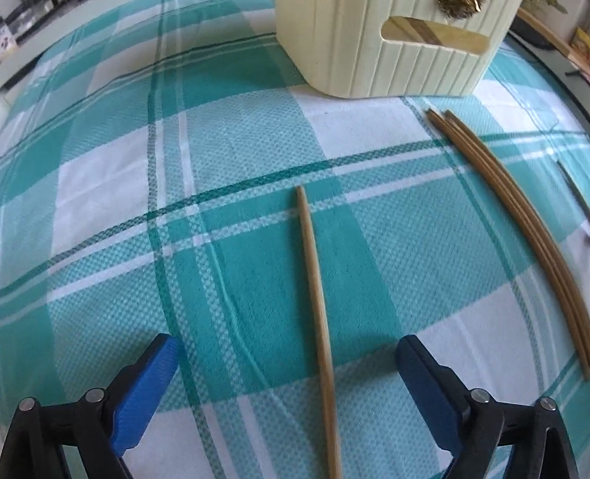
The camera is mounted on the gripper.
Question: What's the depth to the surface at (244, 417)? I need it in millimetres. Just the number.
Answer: 97

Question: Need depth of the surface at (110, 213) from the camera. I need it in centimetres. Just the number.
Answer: 13.3

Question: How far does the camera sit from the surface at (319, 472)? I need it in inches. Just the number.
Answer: 3.4

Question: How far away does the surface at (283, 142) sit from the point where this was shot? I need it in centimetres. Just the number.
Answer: 15.2

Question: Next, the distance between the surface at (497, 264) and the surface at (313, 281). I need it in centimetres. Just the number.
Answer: 10.8

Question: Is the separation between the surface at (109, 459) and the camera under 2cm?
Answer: no

